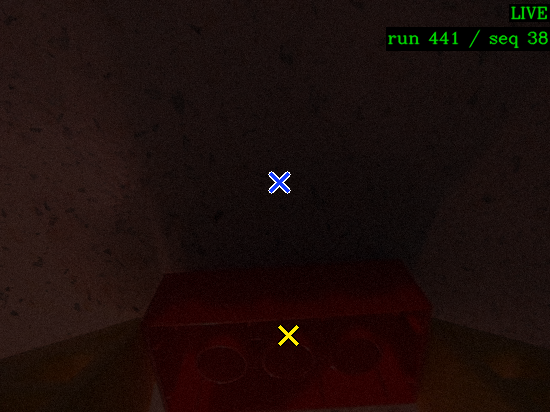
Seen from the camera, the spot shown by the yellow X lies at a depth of 3.1 in.
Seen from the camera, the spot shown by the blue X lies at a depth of 3.4 in.
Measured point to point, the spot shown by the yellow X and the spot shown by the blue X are 1.5 in apart.
